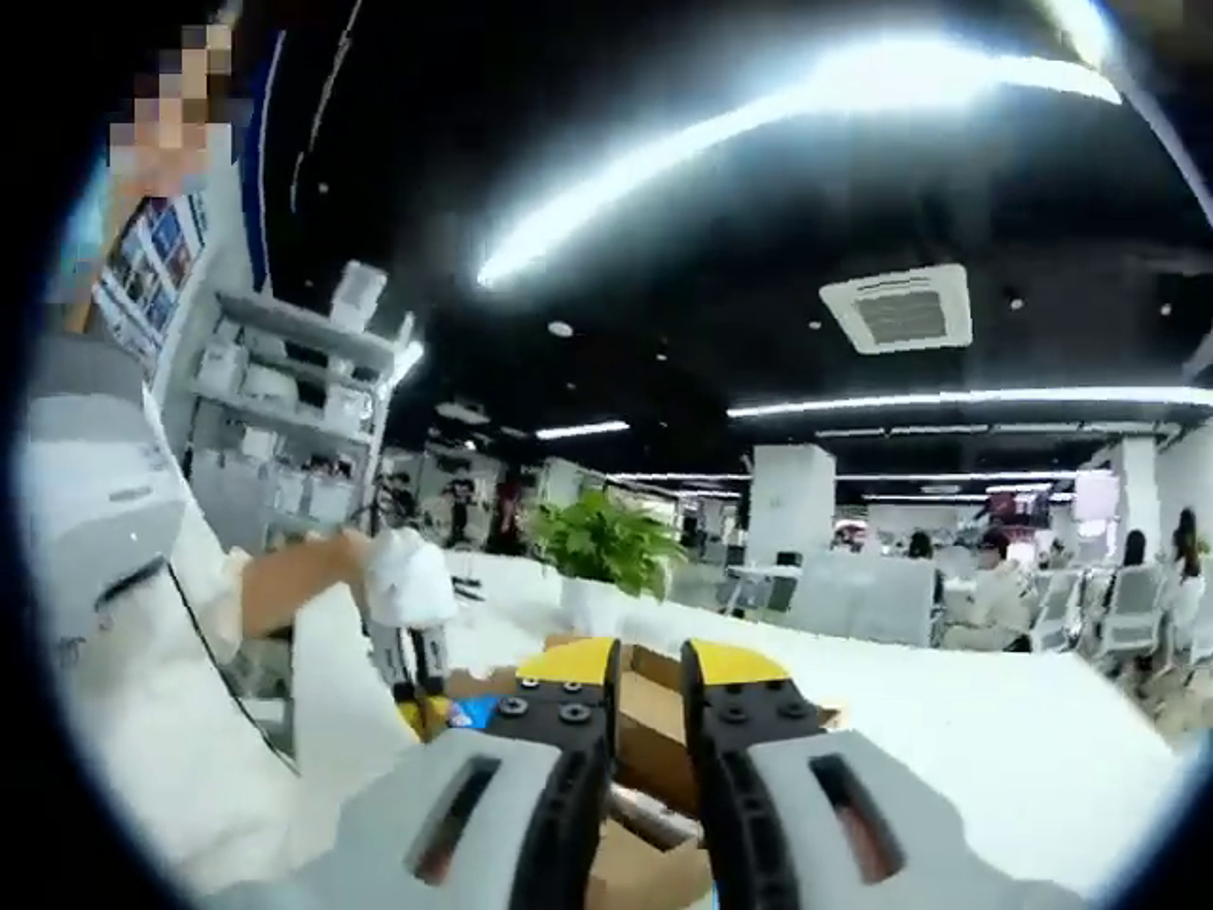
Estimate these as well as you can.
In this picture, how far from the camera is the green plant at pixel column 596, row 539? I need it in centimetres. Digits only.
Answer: 85.6
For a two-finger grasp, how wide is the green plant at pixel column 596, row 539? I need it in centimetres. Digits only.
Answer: 19.0
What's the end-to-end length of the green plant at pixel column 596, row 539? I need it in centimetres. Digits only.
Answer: 32.9
